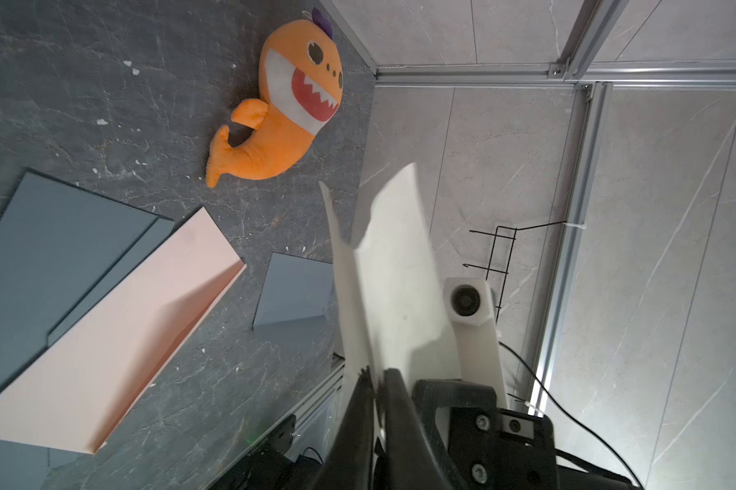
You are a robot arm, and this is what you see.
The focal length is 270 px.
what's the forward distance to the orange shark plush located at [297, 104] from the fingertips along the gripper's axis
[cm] 30.5
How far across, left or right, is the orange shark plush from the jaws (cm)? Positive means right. -10.1
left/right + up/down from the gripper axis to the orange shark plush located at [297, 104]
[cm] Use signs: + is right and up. [-10.1, 6.9]
